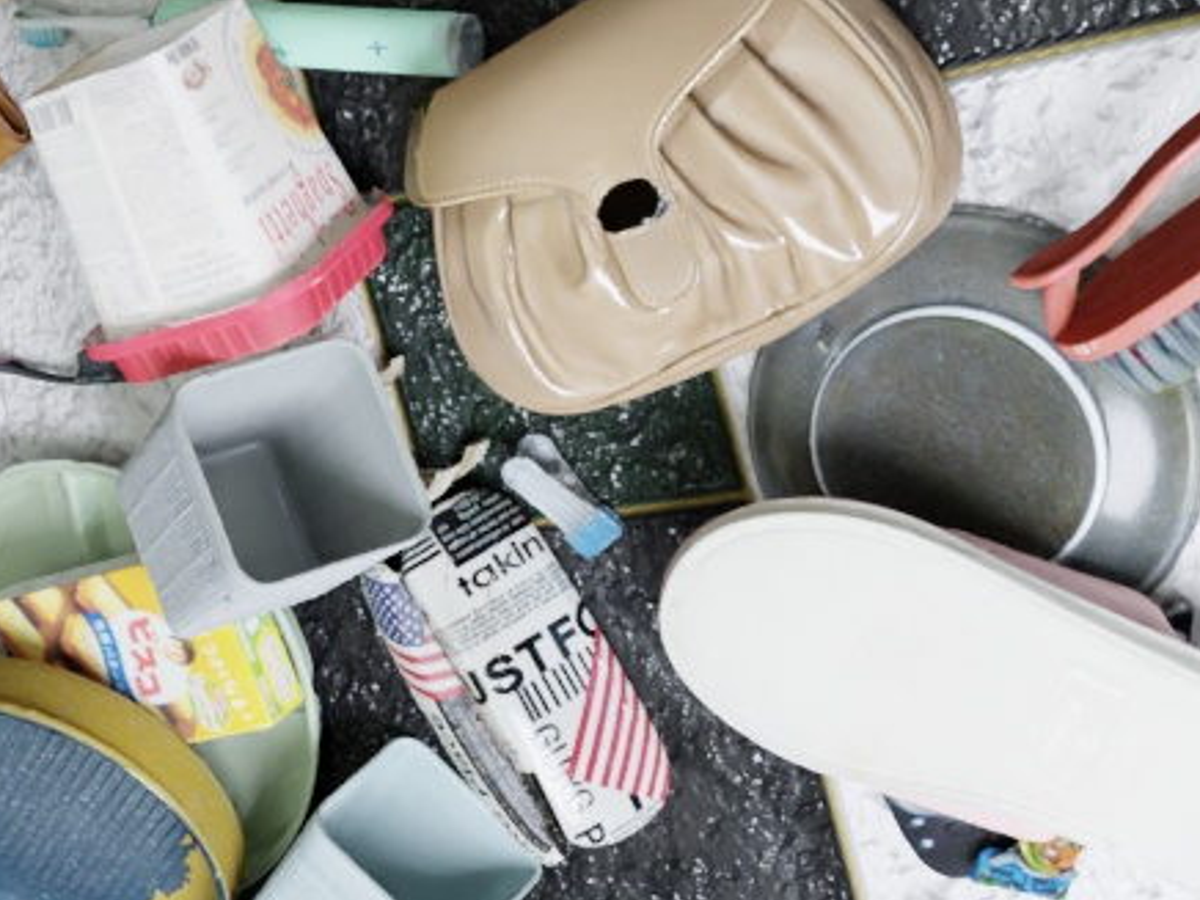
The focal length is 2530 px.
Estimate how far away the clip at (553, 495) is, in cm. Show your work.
Endpoints: (514, 449), (612, 545)
True size ≈ 5.7 cm
Apparent size = √((612 − 514)² + (545 − 449)²) = 137 px
Depth = focal length × true size ÷ apparent size = 2530 × 5.7 ÷ 137 = 105.3 cm
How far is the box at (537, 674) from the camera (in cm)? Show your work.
Endpoints: (442, 503), (627, 840)
True size ≈ 16.6 cm
Apparent size = √((627 − 442)² + (840 − 503)²) = 384 px
Depth = focal length × true size ÷ apparent size = 2530 × 16.6 ÷ 384 = 109.4 cm
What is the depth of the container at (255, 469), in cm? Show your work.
Endpoints: (129, 526), (409, 438)
True size ≈ 12.2 cm
Apparent size = √((409 − 129)² + (526 − 438)²) = 294 px
Depth = focal length × true size ÷ apparent size = 2530 × 12.2 ÷ 294 = 105.0 cm
